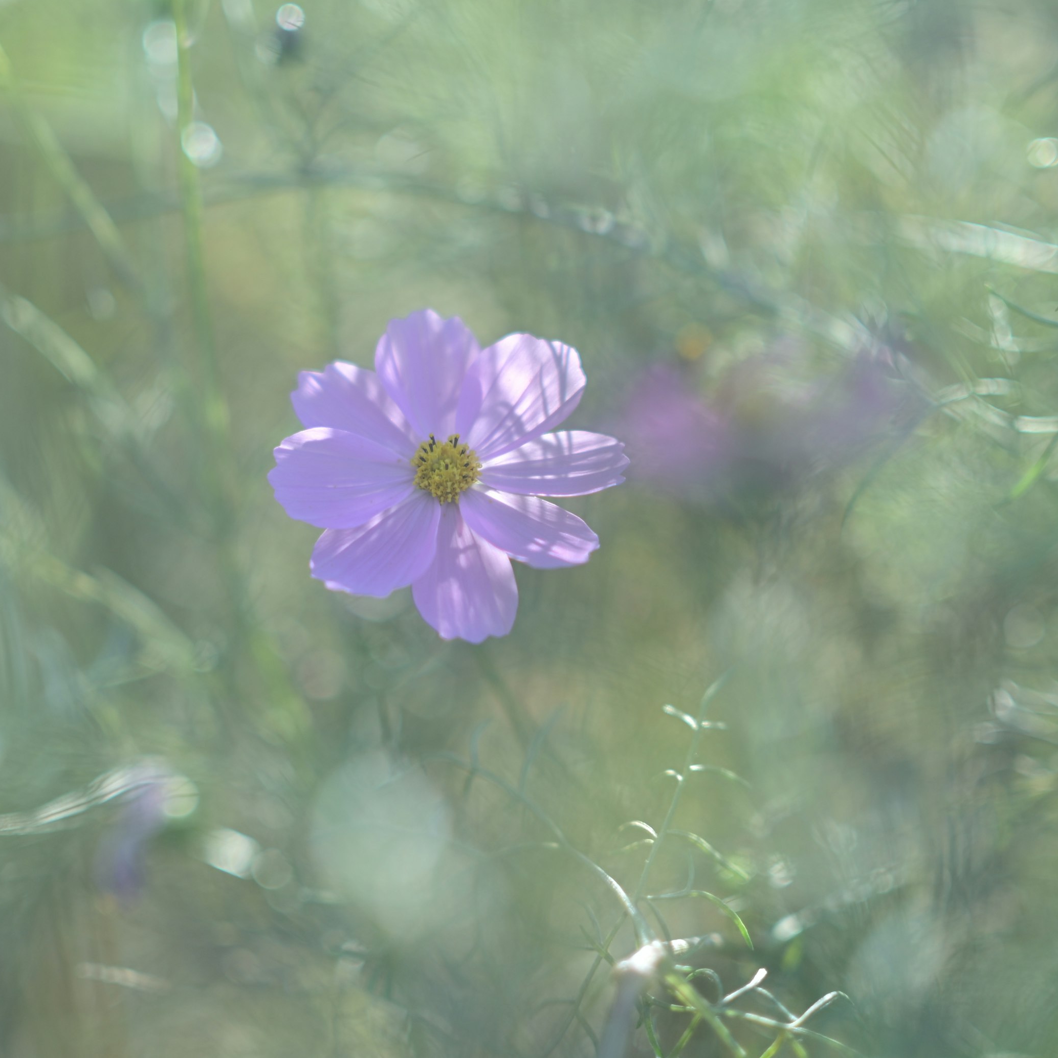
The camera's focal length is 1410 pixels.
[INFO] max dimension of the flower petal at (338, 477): 0.029m
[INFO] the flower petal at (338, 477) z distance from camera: 0.290m
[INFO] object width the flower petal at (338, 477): 0.020m
